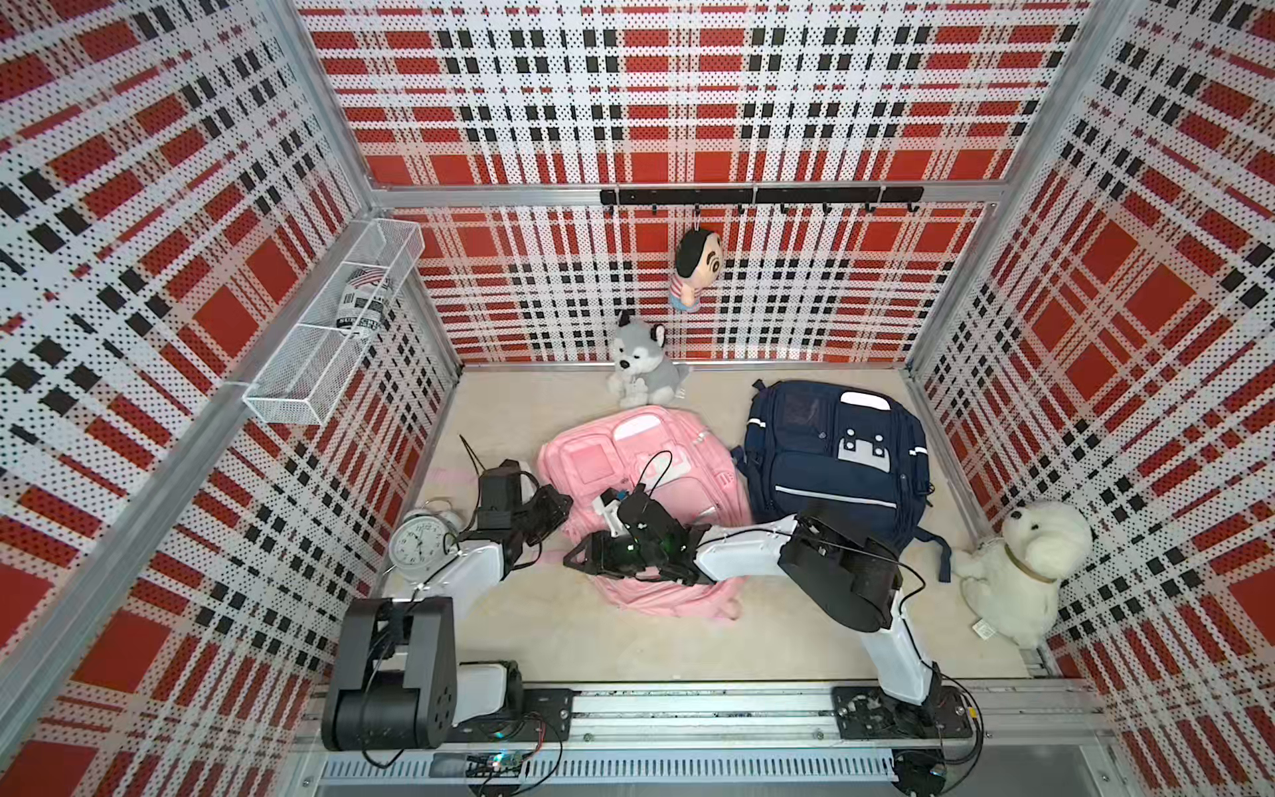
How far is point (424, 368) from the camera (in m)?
1.15
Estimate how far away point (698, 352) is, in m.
1.28
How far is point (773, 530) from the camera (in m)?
0.57
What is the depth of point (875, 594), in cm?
50.5
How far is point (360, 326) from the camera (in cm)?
73.3
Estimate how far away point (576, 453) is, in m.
0.98
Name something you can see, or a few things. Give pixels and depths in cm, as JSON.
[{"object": "striped can in basket", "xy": [363, 305], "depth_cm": 74.6}, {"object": "white wire mesh basket", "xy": [303, 382], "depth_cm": 69.5}]
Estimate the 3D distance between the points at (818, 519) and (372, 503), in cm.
83.9
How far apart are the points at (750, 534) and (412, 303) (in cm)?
90.3
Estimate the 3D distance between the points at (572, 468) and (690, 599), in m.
0.33
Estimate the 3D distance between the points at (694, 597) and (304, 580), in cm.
61.6
